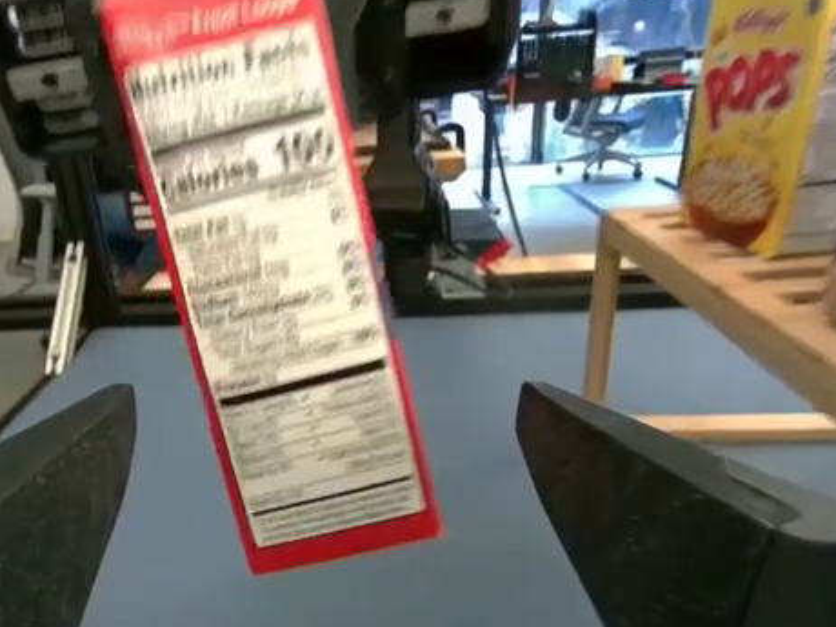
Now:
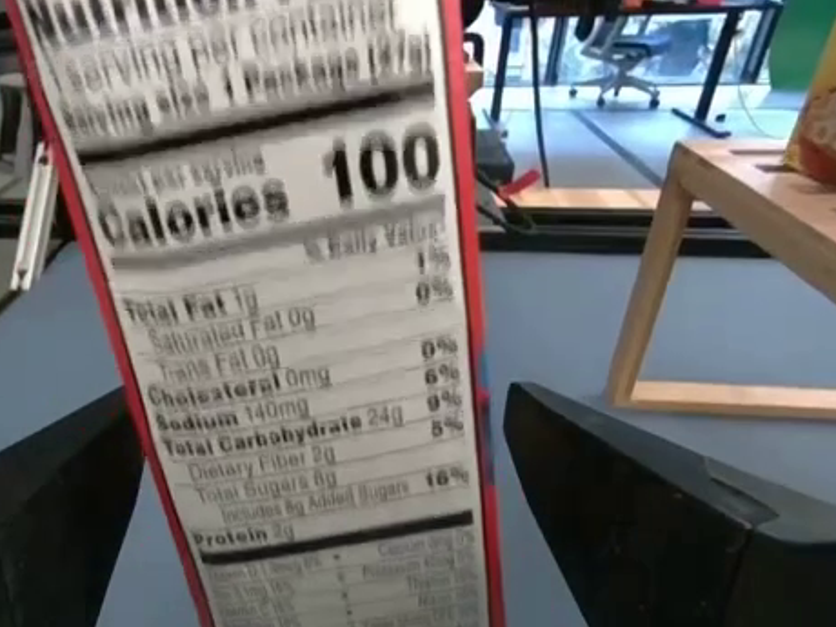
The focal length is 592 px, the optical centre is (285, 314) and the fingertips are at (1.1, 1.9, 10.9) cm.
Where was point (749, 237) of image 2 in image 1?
[665, 288]
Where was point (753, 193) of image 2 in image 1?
[654, 246]
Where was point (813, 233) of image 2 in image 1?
[691, 273]
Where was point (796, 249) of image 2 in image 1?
[687, 290]
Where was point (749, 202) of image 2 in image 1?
[652, 254]
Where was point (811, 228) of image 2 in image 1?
[690, 269]
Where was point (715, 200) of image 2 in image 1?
[634, 257]
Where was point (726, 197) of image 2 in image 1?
[638, 252]
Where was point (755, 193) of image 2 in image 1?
[655, 246]
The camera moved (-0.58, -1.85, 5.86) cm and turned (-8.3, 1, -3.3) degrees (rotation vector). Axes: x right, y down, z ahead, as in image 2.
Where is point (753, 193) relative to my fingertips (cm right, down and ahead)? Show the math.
Match in image 1: (654, 246)
Lens distortion: small
Corrected for the turn = (654, 246) rotated by (8.3, -1, 3.3) degrees = (655, 180)
Parallax in x = 655 - 753 = -98 px
Pixels from centre = 655 - 285 = 370 px
Depth = (focal length * move right - pixels from centre * move ahead) / parallax = (592 * (-0.58) - 370 * 5.86) / (-98) = (-343.36 - 2168.2) / (-98) = -2511.56 / (-98) = 25.6 cm
Right of the camera ~ 20.6 cm
Down from the camera ~ -5.3 cm
Offset = (right, down, depth) - fingertips = (20.6, -5.3, 25.6) - (1.1, 1.9, 10.9) = (19.5, -7.2, 14.7) cm
Between the fingers? no
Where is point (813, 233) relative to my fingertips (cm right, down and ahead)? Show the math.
Match in image 1: (691, 273)
Lens distortion: small
Corrected for the turn = (691, 273) rotated by (8.3, -1, 3.3) degrees = (687, 210)
Parallax in x = 687 - 813 = -126 px
Pixels from centre = 687 - 285 = 402 px
Depth = (focal length * move right - pixels from centre * move ahead) / parallax = (592 * (-0.58) - 402 * 5.86) / (-126) = (-343.36 - 2355.72) / (-126) = -2699.08 / (-126) = 21.4 cm
Right of the camera ~ 19.4 cm
Down from the camera ~ -3.0 cm
Offset = (right, down, depth) - fingertips = (19.4, -3.0, 21.4) - (1.1, 1.9, 10.9) = (18.3, -4.9, 10.5) cm
Between the fingers? no
